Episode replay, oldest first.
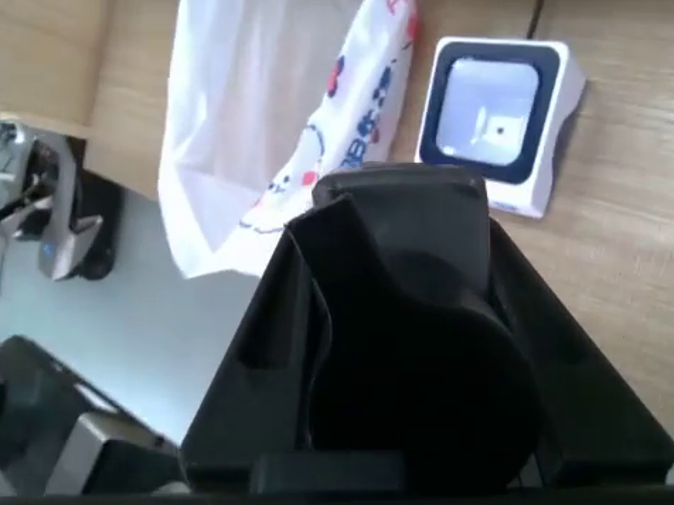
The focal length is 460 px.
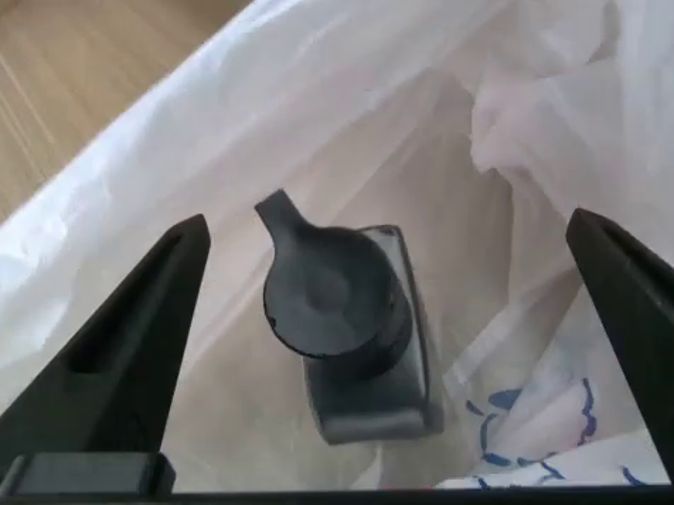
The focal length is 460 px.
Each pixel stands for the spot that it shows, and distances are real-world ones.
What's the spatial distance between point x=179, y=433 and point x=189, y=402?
15 millimeters
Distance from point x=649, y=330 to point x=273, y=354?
172 millimeters
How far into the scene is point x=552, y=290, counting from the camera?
202 millimeters
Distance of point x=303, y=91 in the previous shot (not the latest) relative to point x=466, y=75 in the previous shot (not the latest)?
211 millimeters
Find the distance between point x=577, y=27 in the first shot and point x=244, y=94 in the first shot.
289 millimeters
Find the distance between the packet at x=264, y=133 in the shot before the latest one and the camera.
469 millimeters
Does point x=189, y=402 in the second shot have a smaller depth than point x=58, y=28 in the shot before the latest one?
yes
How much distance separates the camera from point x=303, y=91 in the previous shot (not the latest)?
487 millimeters
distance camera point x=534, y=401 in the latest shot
185 millimeters
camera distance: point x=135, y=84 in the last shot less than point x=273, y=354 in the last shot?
no
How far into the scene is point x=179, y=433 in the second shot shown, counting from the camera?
219 millimeters
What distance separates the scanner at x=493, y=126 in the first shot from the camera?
315 millimeters
